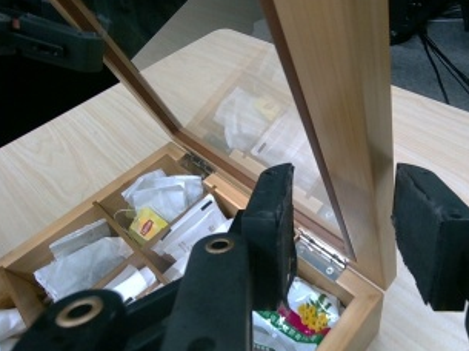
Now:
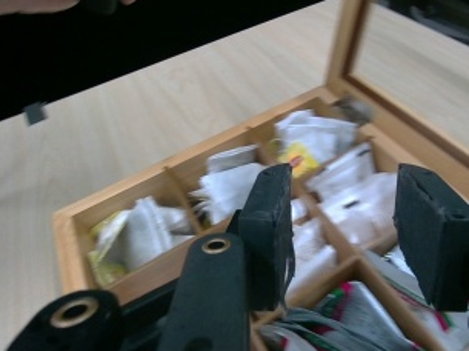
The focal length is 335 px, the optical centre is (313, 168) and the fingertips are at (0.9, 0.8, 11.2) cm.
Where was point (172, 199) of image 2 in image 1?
[9, 301]
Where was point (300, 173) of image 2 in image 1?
[149, 238]
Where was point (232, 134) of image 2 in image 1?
[79, 213]
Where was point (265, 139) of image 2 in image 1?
[113, 211]
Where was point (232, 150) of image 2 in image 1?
[78, 230]
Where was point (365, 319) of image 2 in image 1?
out of view
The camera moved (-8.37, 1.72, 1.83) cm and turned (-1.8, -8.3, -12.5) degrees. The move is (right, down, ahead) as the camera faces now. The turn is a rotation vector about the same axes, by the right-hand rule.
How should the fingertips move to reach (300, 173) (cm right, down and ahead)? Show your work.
Match in image 1: (149, 238)
Lens distortion: small
Corrected for the turn = (149, 238) rotated by (1.8, 8.3, 12.5) degrees = (197, 194)
Disparity in x = 197 - 300 = -103 px
Pixels from centre = 197 - 313 = -116 px
Depth = (focal length * move right - pixels from centre * move ahead) / disparity = (335 * (-8.37) - (-116) * 1.83) / (-103) = (-2803.95 - (-212.28)) / (-103) = -2591.67 / (-103) = 25.2 cm
Right of the camera = (x - centre x) * depth / focal length = (300 - 313) * 25.2 / 335 = -1.0 cm
Down from the camera = (y - centre y) * depth / focal length = (173 - 168) * 25.2 / 335 = 0.4 cm
Offset = (right, down, depth) - fingertips = (-1.0, 0.4, 25.2) - (0.9, 0.8, 11.2) = (-1.9, -0.4, 14.0) cm
Between the fingers? no
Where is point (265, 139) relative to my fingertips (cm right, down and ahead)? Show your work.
Match in image 1: (113, 211)
Lens distortion: small
Corrected for the turn = (113, 211) rotated by (1.8, 8.3, 12.5) degrees = (171, 162)
Disparity in x = 171 - 265 = -94 px
Pixels from centre = 171 - 313 = -142 px
Depth = (focal length * move right - pixels from centre * move ahead) / disparity = (335 * (-8.37) - (-142) * 1.83) / (-94) = (-2803.95 - (-259.86)) / (-94) = -2544.09 / (-94) = 27.1 cm
Right of the camera = (x - centre x) * depth / focal length = (265 - 313) * 27.1 / 335 = -3.9 cm
Down from the camera = (y - centre y) * depth / focal length = (139 - 168) * 27.1 / 335 = -2.3 cm
Offset = (right, down, depth) - fingertips = (-3.9, -2.3, 27.1) - (0.9, 0.8, 11.2) = (-4.8, -3.1, 15.9) cm
Between the fingers? no
